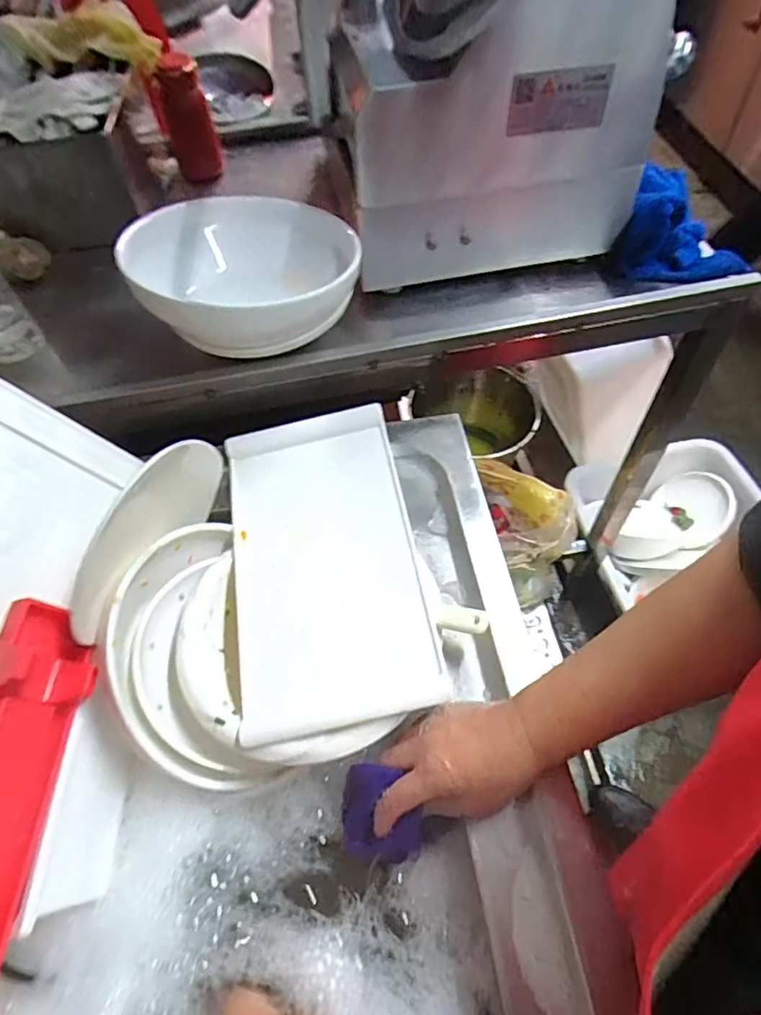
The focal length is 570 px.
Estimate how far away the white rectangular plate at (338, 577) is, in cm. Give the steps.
Endpoints: (279, 426), (349, 727)
True span: about 29.9 cm
Span in pixels = sqrt((349 - 279)^2 + (727 - 426)^2) = 309 px
Distance from the camera = focal length * true span / span in pixels = 570 * 29.9 / 309 = 55.2 cm
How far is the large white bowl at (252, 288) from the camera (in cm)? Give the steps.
Endpoints: (113, 255), (362, 255)
True span: about 26.5 cm
Span in pixels = 362 - 113 = 249 px
Distance from the camera = focal length * true span / span in pixels = 570 * 26.5 / 249 = 60.7 cm
